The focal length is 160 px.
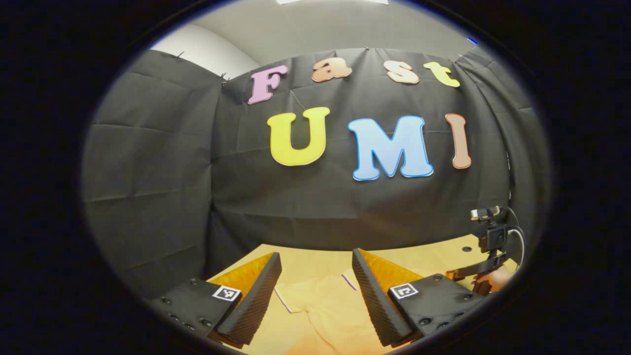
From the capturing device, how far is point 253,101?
37.51 inches

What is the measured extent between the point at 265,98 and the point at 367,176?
90.1 cm

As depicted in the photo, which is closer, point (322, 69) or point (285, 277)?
point (285, 277)

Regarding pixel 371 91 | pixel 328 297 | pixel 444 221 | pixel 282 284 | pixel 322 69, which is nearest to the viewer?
pixel 328 297

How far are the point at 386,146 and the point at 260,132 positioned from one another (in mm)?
729

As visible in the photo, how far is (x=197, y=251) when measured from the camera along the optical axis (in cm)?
79.7

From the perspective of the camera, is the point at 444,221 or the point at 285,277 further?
the point at 444,221

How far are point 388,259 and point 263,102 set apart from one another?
1252 millimetres

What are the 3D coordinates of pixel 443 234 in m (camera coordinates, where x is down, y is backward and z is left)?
(0.344, -0.613, -0.721)

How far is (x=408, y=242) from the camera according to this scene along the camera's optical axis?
26.09 inches

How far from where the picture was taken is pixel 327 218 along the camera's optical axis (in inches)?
29.88

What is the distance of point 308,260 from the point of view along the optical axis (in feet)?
2.11

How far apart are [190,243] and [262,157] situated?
0.87 metres

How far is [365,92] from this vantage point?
0.72m

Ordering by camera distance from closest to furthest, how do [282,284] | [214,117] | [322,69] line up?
[282,284] → [322,69] → [214,117]

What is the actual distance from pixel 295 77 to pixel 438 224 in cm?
135.2

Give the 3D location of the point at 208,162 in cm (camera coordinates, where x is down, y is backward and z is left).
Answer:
(-16.5, -102.5, 84.0)

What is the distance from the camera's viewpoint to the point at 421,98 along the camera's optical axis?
627mm

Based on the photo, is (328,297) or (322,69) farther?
(322,69)

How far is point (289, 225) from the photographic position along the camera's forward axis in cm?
81.3

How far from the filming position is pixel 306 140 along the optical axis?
82.9 cm

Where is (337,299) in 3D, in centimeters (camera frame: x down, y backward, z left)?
(42.0, -35.8, -6.9)

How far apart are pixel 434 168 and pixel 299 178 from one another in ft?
2.31
